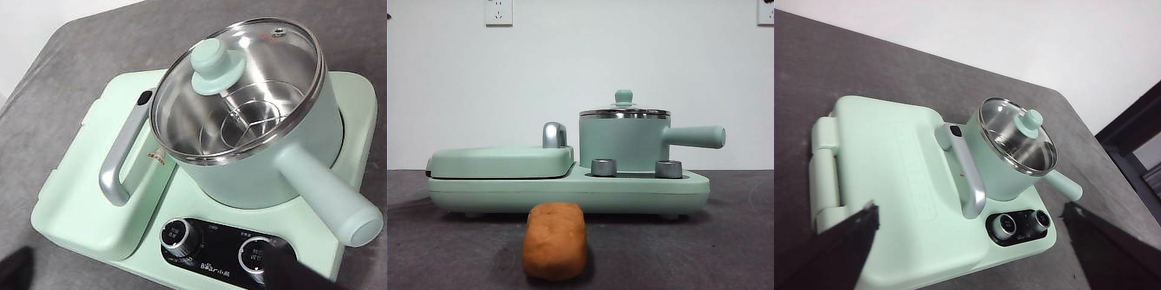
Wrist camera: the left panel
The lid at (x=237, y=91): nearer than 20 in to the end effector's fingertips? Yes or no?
yes
